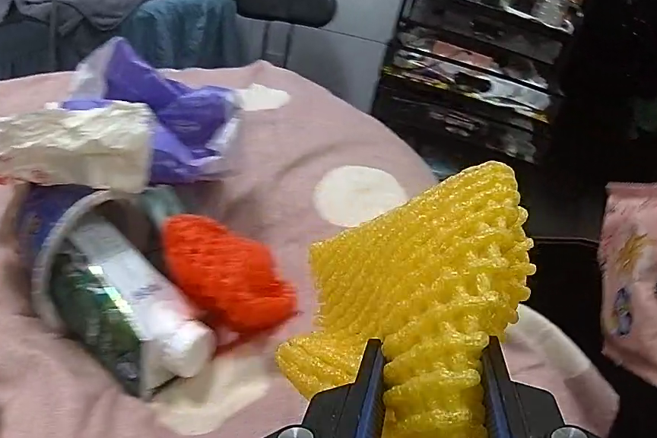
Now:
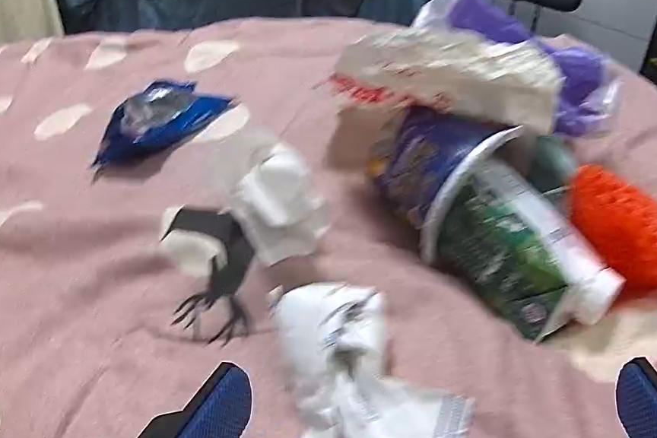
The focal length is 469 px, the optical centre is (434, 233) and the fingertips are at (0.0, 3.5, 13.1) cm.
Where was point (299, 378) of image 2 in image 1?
out of view
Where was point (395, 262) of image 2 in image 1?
[21, 333]
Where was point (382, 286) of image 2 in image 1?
out of view
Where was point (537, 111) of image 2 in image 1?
[122, 171]
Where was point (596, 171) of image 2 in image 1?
[181, 220]
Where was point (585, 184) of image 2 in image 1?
[170, 235]
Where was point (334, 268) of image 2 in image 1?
out of view
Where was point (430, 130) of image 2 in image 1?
[38, 204]
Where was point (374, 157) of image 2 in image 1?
[12, 232]
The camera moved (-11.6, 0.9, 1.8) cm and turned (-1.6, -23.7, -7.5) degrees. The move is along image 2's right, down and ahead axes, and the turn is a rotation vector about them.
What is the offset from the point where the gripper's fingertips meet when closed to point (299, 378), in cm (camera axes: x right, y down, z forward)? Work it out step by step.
In image 1: out of view, so can't triangulate
Depth ≈ 15.3 cm
Right of the camera ≈ -4.7 cm
Down from the camera ≈ 5.1 cm
From the fingertips = (right, down, depth) - fingertips = (-4.7, 5.1, 15.3) - (0.0, 3.5, 13.1) = (-4.7, 1.6, 2.2) cm
Between the fingers? no
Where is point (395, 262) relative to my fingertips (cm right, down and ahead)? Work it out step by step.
In image 1: (21, 333)
Lens distortion: too large to triangulate
Depth ≈ 21.8 cm
Right of the camera = (x - centre x) × depth / focal length = (395 - 434) × 21.8 / 469 = -1.8 cm
Down from the camera = (y - centre y) × depth / focal length = (262 - 233) × 21.8 / 469 = 1.3 cm
From the fingertips = (right, down, depth) - fingertips = (-1.8, 1.3, 21.8) - (0.0, 3.5, 13.1) = (-1.8, -2.2, 8.7) cm
Between the fingers? no
